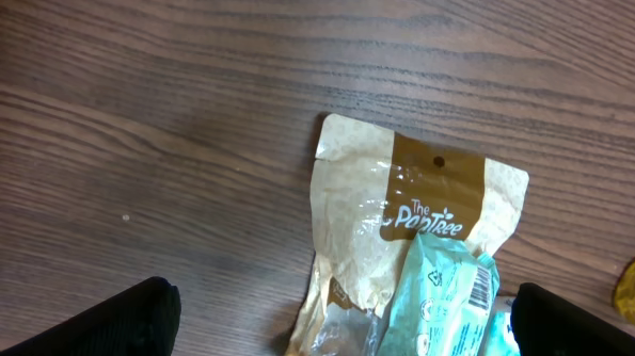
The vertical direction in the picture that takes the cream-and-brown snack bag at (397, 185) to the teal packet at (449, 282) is down.
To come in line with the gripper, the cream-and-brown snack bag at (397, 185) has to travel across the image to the left.
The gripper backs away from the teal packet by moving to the left.
